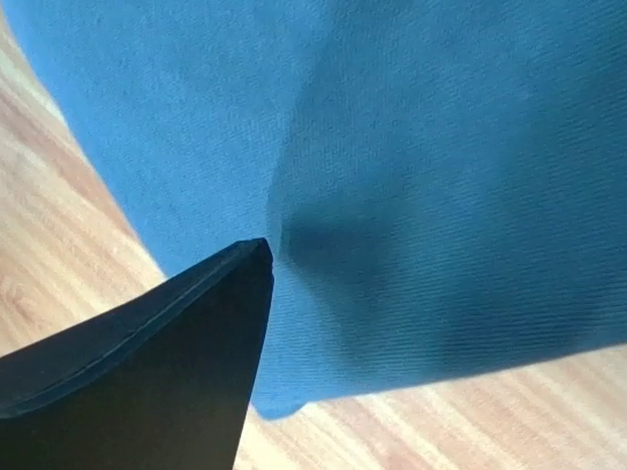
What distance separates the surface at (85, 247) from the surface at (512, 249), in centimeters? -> 20.2
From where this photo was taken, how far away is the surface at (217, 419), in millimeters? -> 126
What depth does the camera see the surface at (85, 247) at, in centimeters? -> 29.3
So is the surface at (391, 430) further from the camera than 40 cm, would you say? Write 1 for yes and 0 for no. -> 0
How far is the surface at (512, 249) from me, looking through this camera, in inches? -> 5.0
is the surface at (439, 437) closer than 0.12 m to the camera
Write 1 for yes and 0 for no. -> 0
